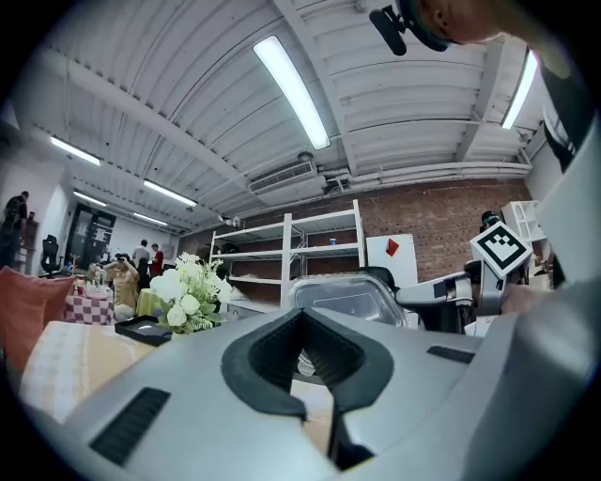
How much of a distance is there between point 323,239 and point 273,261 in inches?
41.54

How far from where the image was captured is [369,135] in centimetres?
157.5

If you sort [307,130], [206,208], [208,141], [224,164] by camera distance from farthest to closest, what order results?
[206,208] > [224,164] > [208,141] > [307,130]

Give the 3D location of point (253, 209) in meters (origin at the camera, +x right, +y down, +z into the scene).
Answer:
(-1.114, -0.723, 3.274)

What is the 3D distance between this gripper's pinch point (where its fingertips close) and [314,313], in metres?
0.012

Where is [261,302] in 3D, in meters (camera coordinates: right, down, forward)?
(-0.674, 1.105, 2.357)

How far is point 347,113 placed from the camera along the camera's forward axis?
1.310 metres

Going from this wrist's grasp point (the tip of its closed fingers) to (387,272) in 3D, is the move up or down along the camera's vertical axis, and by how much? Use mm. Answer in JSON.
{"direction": "down", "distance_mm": 181}

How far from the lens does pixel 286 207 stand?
2905 millimetres

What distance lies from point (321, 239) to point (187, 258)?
222.8 cm

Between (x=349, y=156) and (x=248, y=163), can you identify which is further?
(x=248, y=163)

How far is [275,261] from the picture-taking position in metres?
2.686

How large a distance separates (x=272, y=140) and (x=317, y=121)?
87.5 centimetres

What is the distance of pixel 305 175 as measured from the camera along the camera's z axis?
2.122m

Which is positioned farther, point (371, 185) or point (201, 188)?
point (201, 188)

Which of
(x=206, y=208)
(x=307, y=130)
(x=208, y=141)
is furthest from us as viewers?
(x=206, y=208)

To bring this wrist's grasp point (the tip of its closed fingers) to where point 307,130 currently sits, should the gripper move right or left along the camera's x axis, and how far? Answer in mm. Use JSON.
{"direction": "right", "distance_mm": 74}

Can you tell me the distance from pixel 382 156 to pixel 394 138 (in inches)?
14.72

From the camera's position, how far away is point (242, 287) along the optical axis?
2.814 m

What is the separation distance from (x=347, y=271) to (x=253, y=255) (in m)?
1.501

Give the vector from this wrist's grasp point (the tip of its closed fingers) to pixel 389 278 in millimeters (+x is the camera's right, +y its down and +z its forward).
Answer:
(624, 219, 774)

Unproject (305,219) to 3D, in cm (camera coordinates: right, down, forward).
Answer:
(8.4, -28.3, 191.8)

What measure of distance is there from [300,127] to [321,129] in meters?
0.517

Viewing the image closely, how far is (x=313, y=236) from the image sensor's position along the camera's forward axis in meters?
2.484

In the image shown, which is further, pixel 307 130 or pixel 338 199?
pixel 338 199

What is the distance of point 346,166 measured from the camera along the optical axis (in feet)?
7.278

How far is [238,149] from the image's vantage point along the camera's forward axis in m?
1.879
